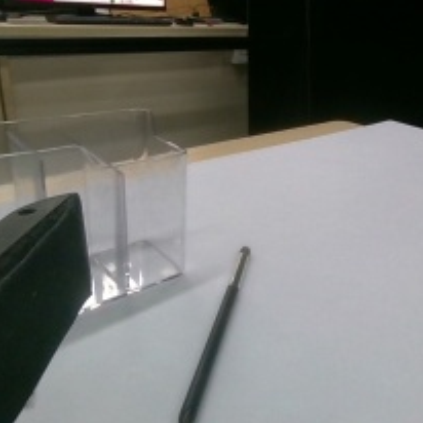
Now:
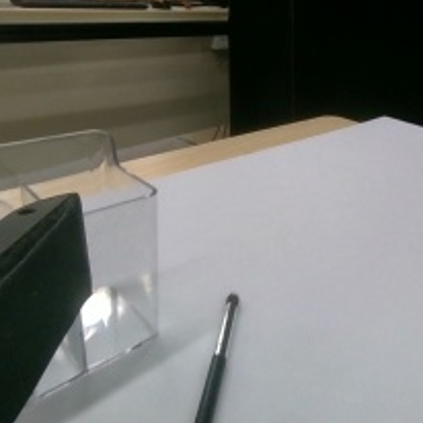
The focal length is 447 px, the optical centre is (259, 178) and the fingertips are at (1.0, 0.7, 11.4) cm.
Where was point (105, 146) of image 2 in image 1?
[144, 122]
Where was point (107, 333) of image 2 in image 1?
[142, 270]
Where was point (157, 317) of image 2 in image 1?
[183, 261]
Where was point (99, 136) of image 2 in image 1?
[139, 114]
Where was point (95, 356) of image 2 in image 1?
[133, 284]
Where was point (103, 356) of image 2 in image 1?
[140, 285]
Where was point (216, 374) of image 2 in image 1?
[230, 298]
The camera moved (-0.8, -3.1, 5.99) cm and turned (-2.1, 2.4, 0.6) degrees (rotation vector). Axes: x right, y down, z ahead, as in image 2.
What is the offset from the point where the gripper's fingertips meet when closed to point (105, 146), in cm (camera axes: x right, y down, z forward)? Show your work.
Match in image 1: (144, 122)
Lens distortion: small
Without the rotation = (144, 122) rotated by (2.1, -2.4, -0.6) degrees = (122, 106)
Parallax in y = 106 - 146 = -40 px
Pixels from centre = 106 - 178 = -72 px
Depth = (focal length · move down - pixels from centre · move ahead) / parallax = (447 · (-3.1) - (-72) · 5.99) / (-40) = (-1385.7 - (-431.28)) / (-40) = -954.42 / (-40) = 23.9 cm
Right of the camera = (x - centre x) · depth / focal length = (105 - 259) · 23.9 / 447 = -8.2 cm
Down from the camera = (y - centre y) · depth / focal length = (146 - 178) · 23.9 / 447 = -1.7 cm
From the fingertips = (right, down, depth) - fingertips = (-8.2, -1.7, 23.9) - (1.0, 0.7, 11.4) = (-9.2, -2.4, 12.5) cm
Between the fingers? no
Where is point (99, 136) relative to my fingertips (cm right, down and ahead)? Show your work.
Match in image 1: (139, 114)
Lens distortion: small
Without the rotation = (139, 114) rotated by (2.1, -2.4, -0.6) degrees = (117, 98)
Parallax in y = 98 - 136 = -38 px
Pixels from centre = 98 - 178 = -80 px
Depth = (focal length · move down - pixels from centre · move ahead) / parallax = (447 · (-3.1) - (-80) · 5.99) / (-38) = (-1385.7 - (-479.2)) / (-38) = -906.5 / (-38) = 23.9 cm
Right of the camera = (x - centre x) · depth / focal length = (99 - 259) · 23.9 / 447 = -8.6 cm
Down from the camera = (y - centre y) · depth / focal length = (136 - 178) · 23.9 / 447 = -2.2 cm
From the fingertips = (right, down, depth) - fingertips = (-8.6, -2.2, 23.9) - (1.0, 0.7, 11.4) = (-9.6, -2.9, 12.5) cm
Between the fingers? no
